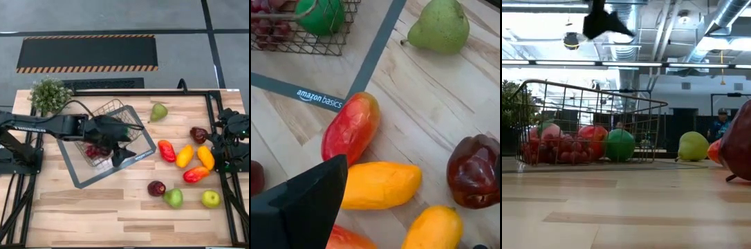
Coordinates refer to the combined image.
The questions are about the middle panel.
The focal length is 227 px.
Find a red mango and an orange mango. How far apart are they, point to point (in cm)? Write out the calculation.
Red mango: at (351, 127), depth ≈ 29.4 cm
Orange mango: at (378, 184), depth ≈ 26.8 cm
Difference across the image ≈ 7.8 cm
Depth difference = 29.4 - 26.8 = 2.6 cm
Distance = sqrt(difference across the image^2 + depth difference^2) = sqrt(7.8^2 + 2.6^2) = 8.2 cm
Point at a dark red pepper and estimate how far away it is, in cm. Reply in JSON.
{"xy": [475, 173], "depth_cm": 23.8}
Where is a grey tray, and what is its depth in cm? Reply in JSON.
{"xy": [378, 48], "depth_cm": 40.1}
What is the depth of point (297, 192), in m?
0.067
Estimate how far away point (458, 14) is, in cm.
31.8
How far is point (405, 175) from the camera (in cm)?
27.5
